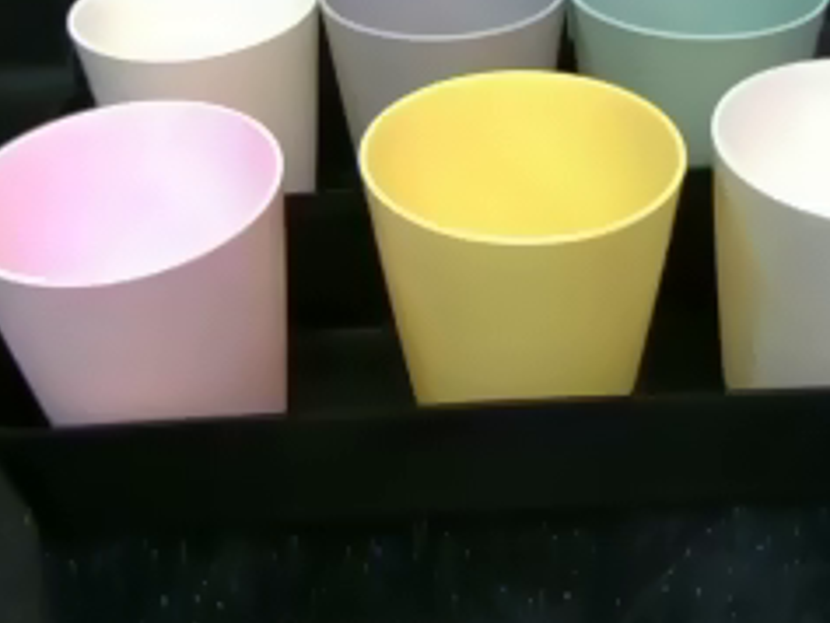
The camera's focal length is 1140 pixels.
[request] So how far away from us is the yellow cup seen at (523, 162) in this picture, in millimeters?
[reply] 298 mm
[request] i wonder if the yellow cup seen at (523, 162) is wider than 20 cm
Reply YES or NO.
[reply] NO
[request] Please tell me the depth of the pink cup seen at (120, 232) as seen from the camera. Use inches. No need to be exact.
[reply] 12 in
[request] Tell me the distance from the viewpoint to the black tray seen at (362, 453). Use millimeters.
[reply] 267 mm
